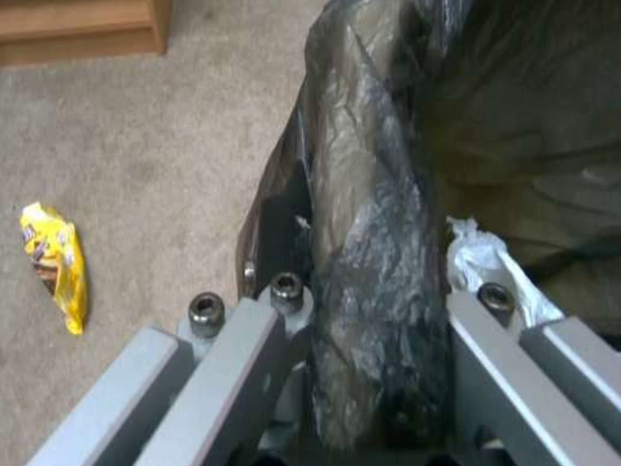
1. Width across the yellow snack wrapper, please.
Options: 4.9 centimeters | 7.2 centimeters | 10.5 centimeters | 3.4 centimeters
7.2 centimeters
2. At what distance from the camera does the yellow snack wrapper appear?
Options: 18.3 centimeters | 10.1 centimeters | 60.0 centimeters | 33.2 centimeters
60.0 centimeters
